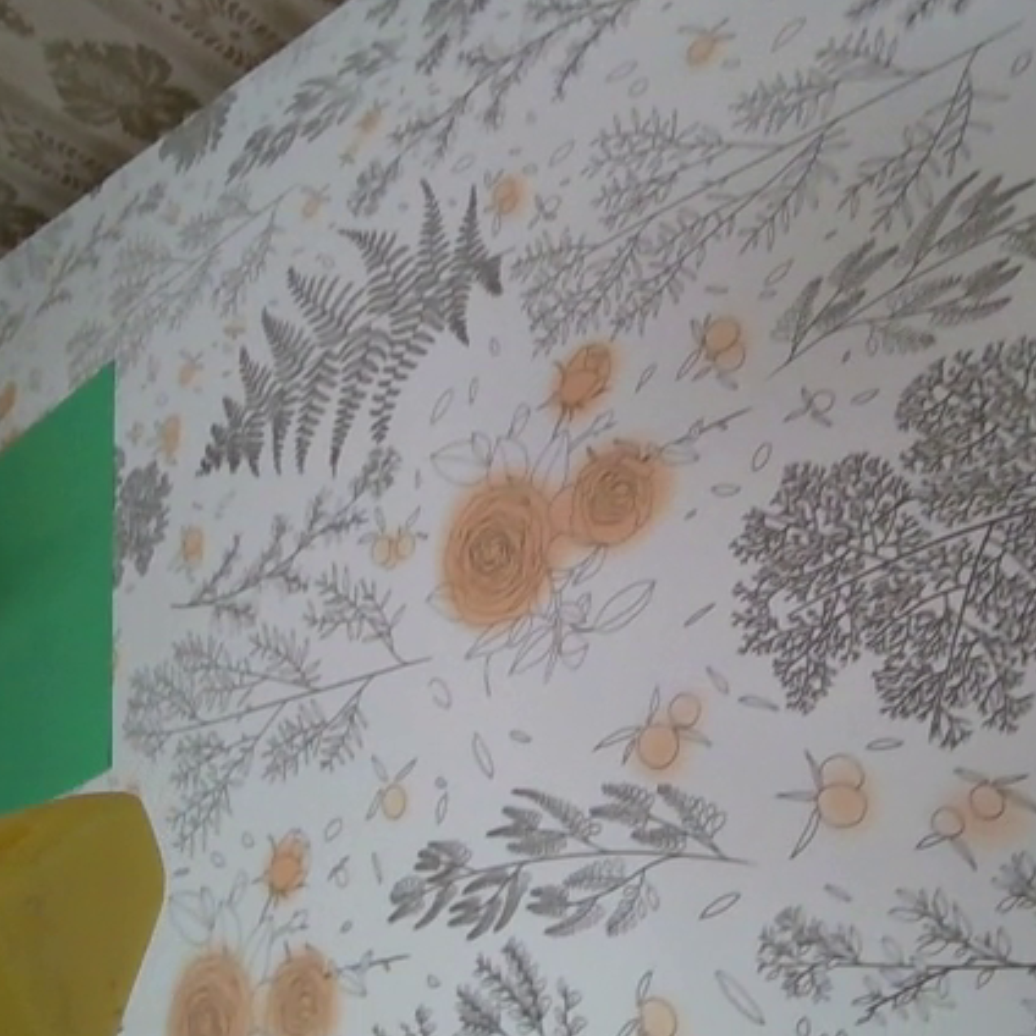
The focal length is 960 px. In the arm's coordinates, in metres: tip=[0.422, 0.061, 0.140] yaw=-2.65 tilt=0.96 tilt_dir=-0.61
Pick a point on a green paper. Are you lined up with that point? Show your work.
Green paper: at (1, 700)
Going straight down, the gripper lands at: (969, 831)
Gap right in the image: about -0.402 m
Gap up in the image: about 0.063 m
Image right, in the arm's axes = (cos(yaw), sin(yaw)) = (cos(-2.65), sin(-2.65)) = (-0.882, -0.472)
Image up, in the arm's axes = (-sin(yaw), cos(yaw)) = (0.472, -0.882)
Move = gap right * image right + gap up * image up = -0.402 * (-0.882, -0.472) + 0.063 * (0.472, -0.882) = (0.384, 0.134) m
Target = tip + move = (0.422, 0.061) + (0.384, 0.134) = (0.806, 0.195) m
Length of the move = sqrt(0.384^2 + 0.134^2) = 0.407 m
Lined up (within 0.02 m)? 0.407 >= 0.02, so no
